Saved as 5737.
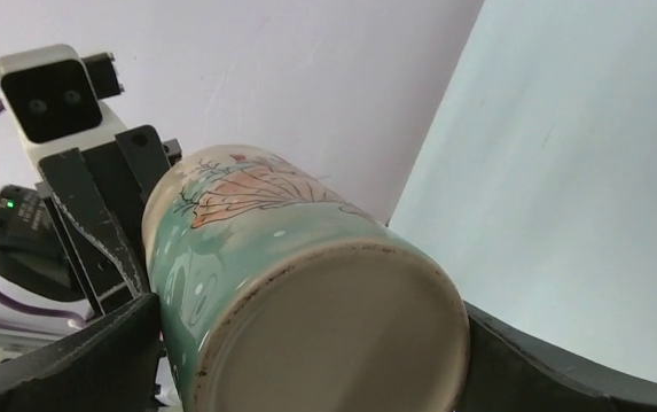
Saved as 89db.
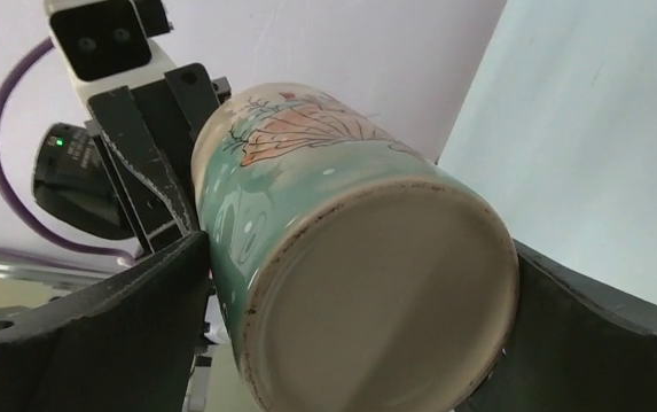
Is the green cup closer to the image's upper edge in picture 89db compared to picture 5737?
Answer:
Yes.
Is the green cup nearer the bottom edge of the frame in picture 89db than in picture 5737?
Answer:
No.
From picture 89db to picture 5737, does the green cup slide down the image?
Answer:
Yes.
